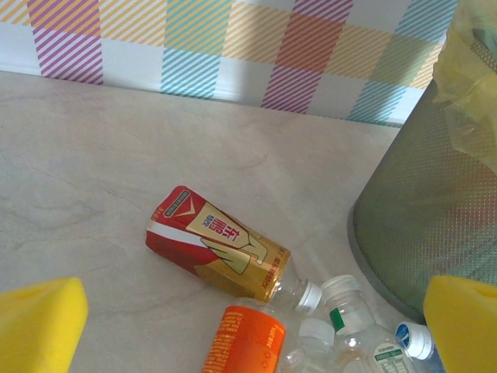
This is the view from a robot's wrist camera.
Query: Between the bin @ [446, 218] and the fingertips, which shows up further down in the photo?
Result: the fingertips
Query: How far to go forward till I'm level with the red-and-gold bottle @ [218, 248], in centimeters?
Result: 18.3 centimeters
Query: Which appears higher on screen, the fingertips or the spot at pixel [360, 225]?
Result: the spot at pixel [360, 225]
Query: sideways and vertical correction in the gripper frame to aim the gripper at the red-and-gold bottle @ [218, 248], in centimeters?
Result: 3.2 centimeters to the left, then 13.5 centimeters down
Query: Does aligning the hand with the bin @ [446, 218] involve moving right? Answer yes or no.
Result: yes
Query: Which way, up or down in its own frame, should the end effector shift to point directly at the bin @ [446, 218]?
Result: down
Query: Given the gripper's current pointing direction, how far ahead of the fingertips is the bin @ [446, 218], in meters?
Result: 0.179 meters
